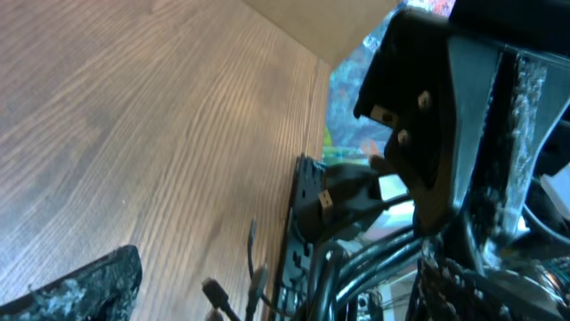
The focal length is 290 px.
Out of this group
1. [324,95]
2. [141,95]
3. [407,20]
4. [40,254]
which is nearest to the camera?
[407,20]

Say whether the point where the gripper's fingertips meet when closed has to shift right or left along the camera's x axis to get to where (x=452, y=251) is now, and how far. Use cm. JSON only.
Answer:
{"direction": "right", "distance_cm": 5.3}

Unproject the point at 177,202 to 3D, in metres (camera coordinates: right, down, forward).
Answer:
(-0.145, 0.056, 0.387)

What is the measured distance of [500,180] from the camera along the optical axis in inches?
3.51

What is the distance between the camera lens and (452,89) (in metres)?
0.104

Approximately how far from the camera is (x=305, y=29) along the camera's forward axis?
77.4 centimetres

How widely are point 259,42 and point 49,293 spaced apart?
27.70 inches

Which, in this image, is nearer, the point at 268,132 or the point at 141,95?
the point at 141,95

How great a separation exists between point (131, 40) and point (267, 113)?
0.872 ft

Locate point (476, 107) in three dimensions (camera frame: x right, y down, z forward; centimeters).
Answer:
(6.6, -1.8, 9.9)

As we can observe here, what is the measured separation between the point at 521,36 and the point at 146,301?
377mm

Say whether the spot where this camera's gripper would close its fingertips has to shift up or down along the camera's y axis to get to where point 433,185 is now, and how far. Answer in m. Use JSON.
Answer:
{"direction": "up", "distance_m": 0.025}

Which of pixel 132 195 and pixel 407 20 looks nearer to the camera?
pixel 407 20

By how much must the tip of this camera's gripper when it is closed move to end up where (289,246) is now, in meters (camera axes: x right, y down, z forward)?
(0.005, 0.090, 0.324)

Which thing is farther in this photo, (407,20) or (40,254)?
(40,254)

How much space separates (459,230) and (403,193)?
287 millimetres

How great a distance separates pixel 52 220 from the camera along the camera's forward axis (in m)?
0.302

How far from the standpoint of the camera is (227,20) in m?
0.662

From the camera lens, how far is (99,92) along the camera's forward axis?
0.401 m

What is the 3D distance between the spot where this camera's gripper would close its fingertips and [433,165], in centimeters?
7.5

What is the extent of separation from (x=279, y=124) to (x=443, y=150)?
19.51 inches

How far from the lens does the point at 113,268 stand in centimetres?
7.9

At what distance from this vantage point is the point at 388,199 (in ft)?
1.158

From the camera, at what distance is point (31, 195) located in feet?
0.992

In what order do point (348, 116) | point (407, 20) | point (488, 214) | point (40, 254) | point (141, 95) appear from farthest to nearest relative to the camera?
1. point (348, 116)
2. point (141, 95)
3. point (40, 254)
4. point (407, 20)
5. point (488, 214)

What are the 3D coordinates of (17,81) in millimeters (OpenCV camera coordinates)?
(-327, -97, 350)

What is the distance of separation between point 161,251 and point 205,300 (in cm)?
8.0
